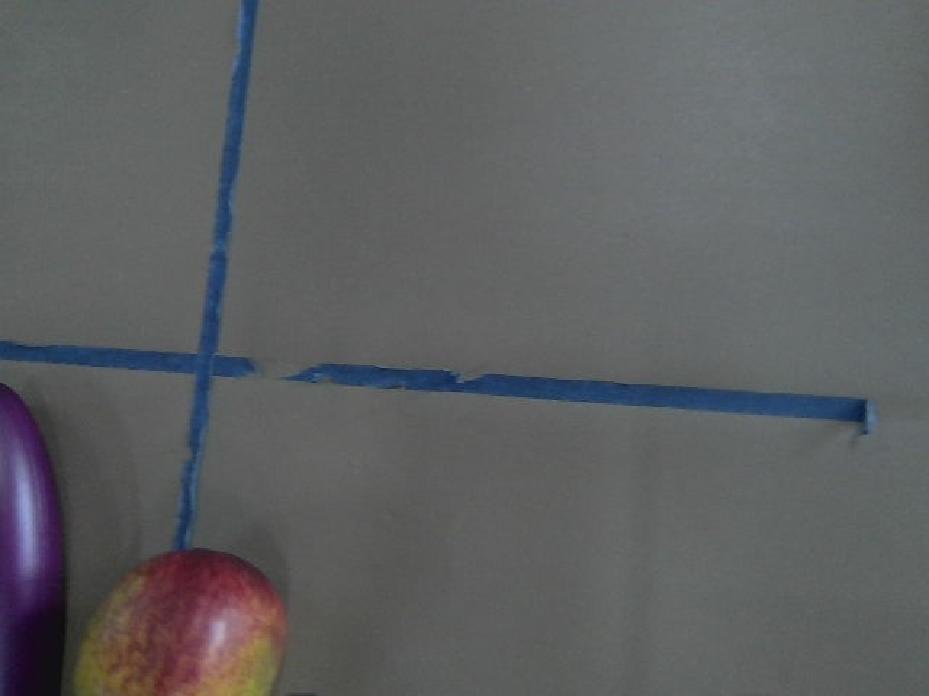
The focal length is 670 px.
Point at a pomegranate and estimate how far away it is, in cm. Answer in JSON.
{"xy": [183, 632], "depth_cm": 26.9}
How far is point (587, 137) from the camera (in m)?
0.326
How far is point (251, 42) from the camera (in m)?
0.362
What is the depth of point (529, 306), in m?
0.318
